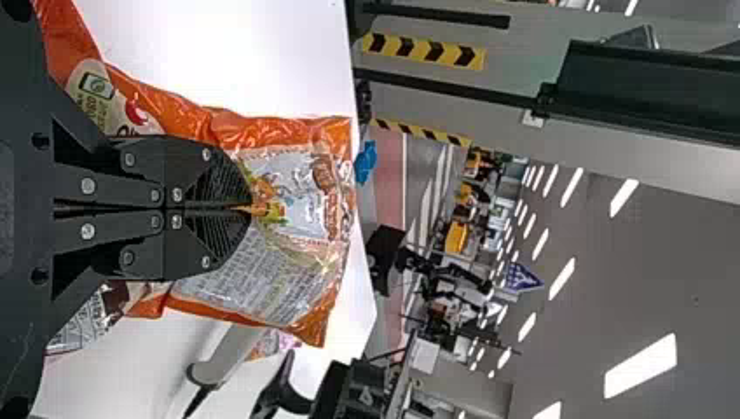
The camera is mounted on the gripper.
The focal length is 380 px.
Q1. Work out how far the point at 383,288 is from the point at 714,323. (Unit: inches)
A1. 99 inches

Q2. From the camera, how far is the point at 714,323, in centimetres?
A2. 263 centimetres

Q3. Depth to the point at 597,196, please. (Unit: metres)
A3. 5.89 metres

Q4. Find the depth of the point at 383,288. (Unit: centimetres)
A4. 368 centimetres

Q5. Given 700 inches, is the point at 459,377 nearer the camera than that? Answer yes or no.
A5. yes

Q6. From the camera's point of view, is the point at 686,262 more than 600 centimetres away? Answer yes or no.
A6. no

